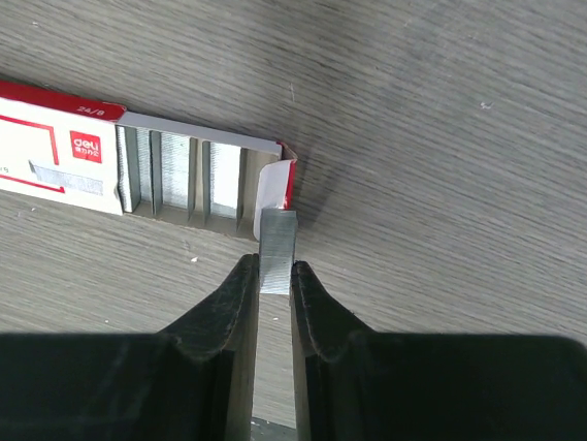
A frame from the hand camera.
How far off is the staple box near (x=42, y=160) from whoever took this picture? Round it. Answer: 5 in.
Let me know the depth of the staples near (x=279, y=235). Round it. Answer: 6 in.
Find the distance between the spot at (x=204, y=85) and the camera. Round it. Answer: 5 in.
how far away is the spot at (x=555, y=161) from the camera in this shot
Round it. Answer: 5 in.
